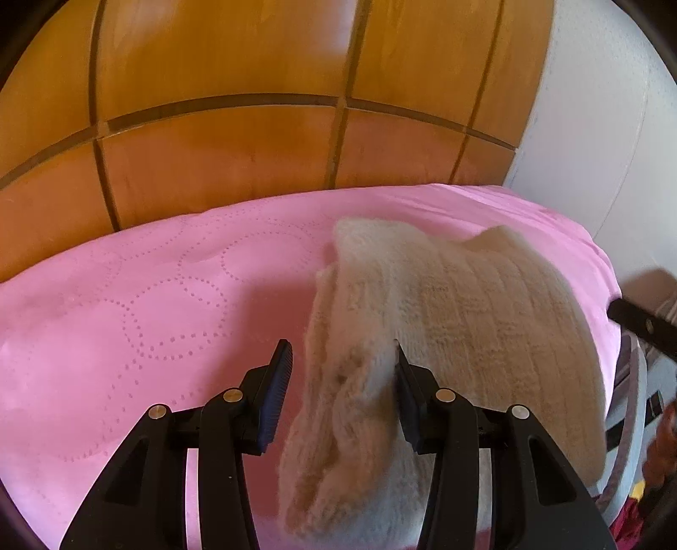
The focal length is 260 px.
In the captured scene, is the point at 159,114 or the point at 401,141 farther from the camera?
the point at 401,141

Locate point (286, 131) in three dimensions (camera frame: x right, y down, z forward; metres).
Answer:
(-0.080, -0.233, 0.351)

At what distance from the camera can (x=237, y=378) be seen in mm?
167

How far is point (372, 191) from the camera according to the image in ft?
1.565

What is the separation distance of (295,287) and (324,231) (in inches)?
4.64

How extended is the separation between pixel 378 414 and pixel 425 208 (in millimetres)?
437

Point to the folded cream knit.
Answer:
(466, 305)

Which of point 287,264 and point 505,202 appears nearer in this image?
point 287,264

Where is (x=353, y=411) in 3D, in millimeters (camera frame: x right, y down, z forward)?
(6, 53, 97)

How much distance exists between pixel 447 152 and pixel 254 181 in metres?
0.472

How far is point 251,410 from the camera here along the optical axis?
0.240 ft

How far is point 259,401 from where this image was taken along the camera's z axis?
76mm

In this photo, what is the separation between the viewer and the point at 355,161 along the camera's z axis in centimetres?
45.6

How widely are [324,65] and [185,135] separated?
8.92 inches

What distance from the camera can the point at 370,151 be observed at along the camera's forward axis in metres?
0.456

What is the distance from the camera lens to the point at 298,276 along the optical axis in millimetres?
262

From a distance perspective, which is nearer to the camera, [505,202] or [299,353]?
[299,353]

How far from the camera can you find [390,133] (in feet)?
1.459
